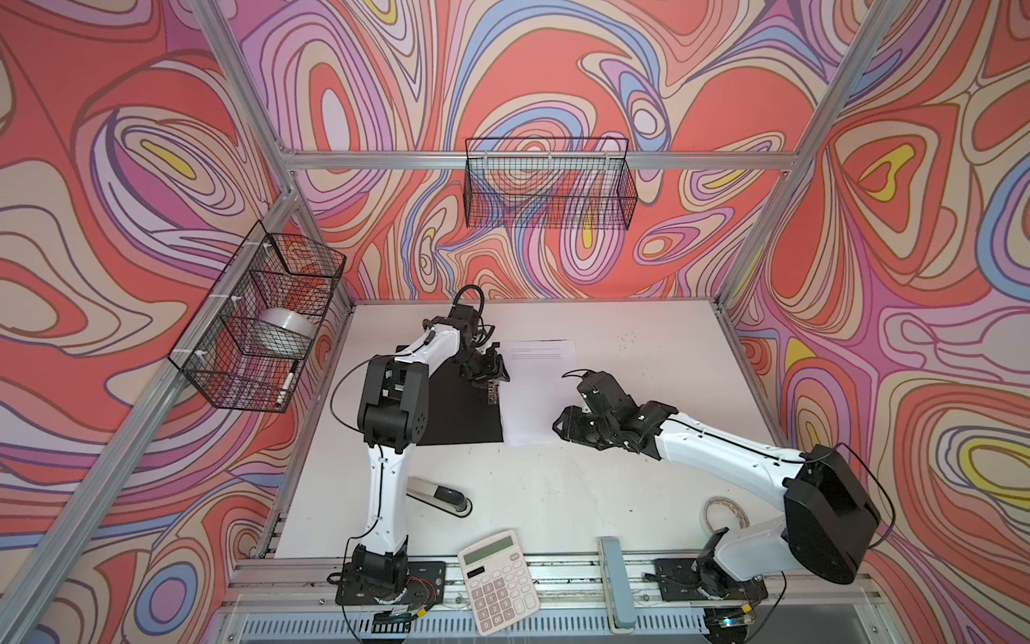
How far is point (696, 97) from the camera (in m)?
0.854
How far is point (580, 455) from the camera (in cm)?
92.1
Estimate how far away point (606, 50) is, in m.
0.794
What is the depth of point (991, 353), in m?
0.563
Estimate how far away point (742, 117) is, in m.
0.897
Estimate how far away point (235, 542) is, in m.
0.767
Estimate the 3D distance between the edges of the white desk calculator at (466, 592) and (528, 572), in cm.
11.7
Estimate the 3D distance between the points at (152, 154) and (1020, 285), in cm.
125.7
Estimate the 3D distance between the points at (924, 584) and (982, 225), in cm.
57.9
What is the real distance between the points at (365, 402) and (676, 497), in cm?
67.2
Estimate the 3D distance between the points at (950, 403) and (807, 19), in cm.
73.5
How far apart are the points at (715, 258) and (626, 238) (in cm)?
29.5
